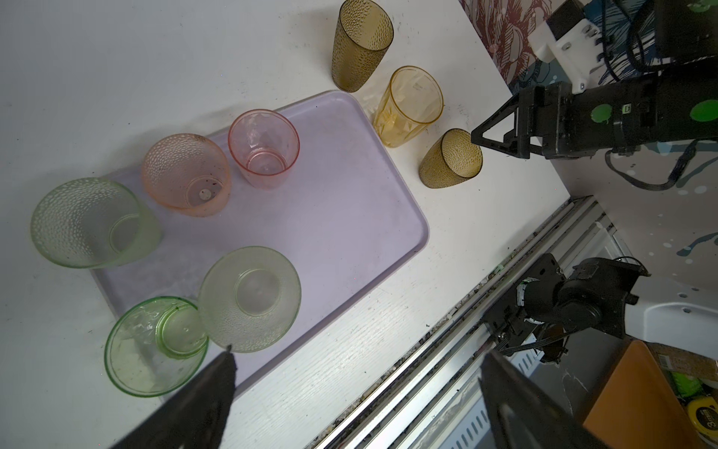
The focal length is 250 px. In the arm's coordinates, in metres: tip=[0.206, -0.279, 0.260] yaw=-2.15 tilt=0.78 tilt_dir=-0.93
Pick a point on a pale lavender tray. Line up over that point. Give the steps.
Pale lavender tray: pixel (350, 233)
Going straight down, the gripper lands at: (293, 313)
Gap right in the picture ≈ 0.074 m
Gap up in the picture ≈ 0.101 m
Picture right, in the arm's axes = (cos(yaw), sin(yaw)) = (cos(-2.15), sin(-2.15)) = (-0.547, -0.837)
Picture up, in the arm's axes = (-sin(yaw), cos(yaw)) = (0.837, -0.547)
Move = gap right × picture right + gap up × picture up = 0.074 × (-0.547, -0.837) + 0.101 × (0.837, -0.547) = (0.044, -0.117) m
New position = tip + move = (0.206, -0.279) + (0.044, -0.117) = (0.250, -0.396) m
Distance to move = √(0.044² + (-0.117)²) = 0.125 m
Lined up to begin with (within 0.02 m)? 0.125 ≥ 0.02, so no
